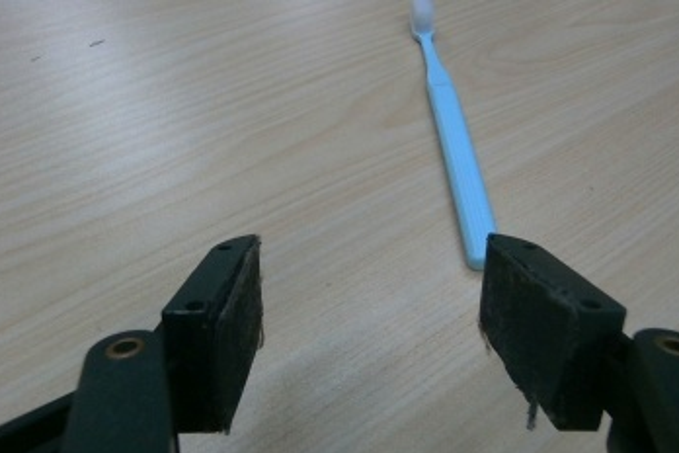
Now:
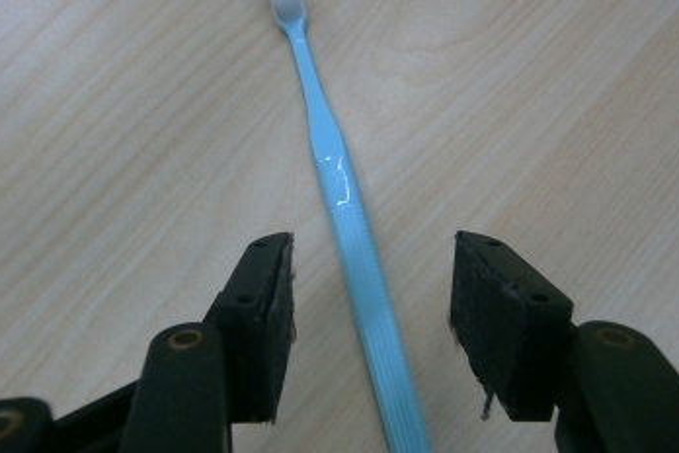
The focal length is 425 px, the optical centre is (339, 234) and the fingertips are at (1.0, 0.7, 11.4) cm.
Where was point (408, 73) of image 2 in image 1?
[499, 69]
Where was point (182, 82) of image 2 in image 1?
[343, 49]
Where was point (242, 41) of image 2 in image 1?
[388, 40]
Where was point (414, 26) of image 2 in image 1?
[506, 50]
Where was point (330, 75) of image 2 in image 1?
[445, 61]
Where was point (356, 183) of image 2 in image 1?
[458, 104]
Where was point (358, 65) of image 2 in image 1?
[464, 61]
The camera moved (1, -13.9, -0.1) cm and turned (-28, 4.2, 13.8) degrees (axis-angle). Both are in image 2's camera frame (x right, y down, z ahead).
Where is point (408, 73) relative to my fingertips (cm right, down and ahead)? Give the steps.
In image 1: (499, 69)
Lens distortion: small
With the camera's turn undone = (499, 69) rotated by (28, -4.2, -13.8) degrees = (433, -299)
Parallax in y = -299 − 73 = -372 px
Pixels from centre = -299 − 234 = -533 px
Depth = (focal length × move down − pixels from centre × move ahead) ÷ parallax = (425 × (-13.9) − (-533) × (-0.1)) ÷ (-372) = (-5907.5 − 53.3) ÷ (-372) = -5960.8 ÷ (-372) = 16.0 cm
Right of the camera = (x − centre x) × depth ÷ focal length = (408 − 339) × 16.0 ÷ 425 = 2.6 cm
Down from the camera = (y − centre y) × depth ÷ focal length = (73 − 234) × 16.0 ÷ 425 = -6.1 cm
Offset = (right, down, depth) − fingertips = (2.6, -6.1, 16.0) − (1.0, 0.7, 11.4) = (1.6, -6.8, 4.6) cm
Between the fingers? no
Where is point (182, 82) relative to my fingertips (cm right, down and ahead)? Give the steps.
In image 1: (343, 49)
Lens distortion: small
With the camera's turn undone = (343, 49) rotated by (28, -4.2, -13.8) degrees = (207, -289)
Parallax in y = -289 − 82 = -371 px
Pixels from centre = -289 − 234 = -523 px
Depth = (focal length × move down − pixels from centre × move ahead) ÷ parallax = (425 × (-13.9) − (-523) × (-0.1)) ÷ (-371) = (-5907.5 − 52.3) ÷ (-371) = -5959.8 ÷ (-371) = 16.1 cm
Right of the camera = (x − centre x) × depth ÷ focal length = (182 − 339) × 16.1 ÷ 425 = -5.9 cm
Down from the camera = (y − centre y) × depth ÷ focal length = (82 − 234) × 16.1 ÷ 425 = -5.8 cm
Offset = (right, down, depth) − fingertips = (-5.9, -5.8, 16.1) − (1.0, 0.7, 11.4) = (-6.9, -6.5, 4.7) cm
Between the fingers? no
